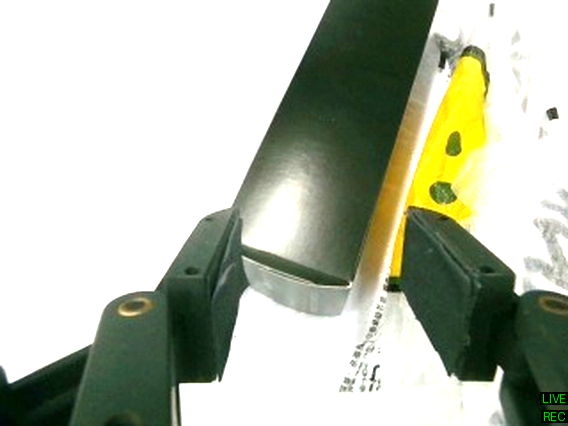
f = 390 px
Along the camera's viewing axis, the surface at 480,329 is 7.1 centimeters out.
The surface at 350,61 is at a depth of 15.8 centimeters.
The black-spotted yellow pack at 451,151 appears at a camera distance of 16.8 centimeters.
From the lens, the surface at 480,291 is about 6.9 centimeters away.
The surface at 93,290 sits 18.0 centimeters from the camera.
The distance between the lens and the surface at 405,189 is 18.5 centimeters.
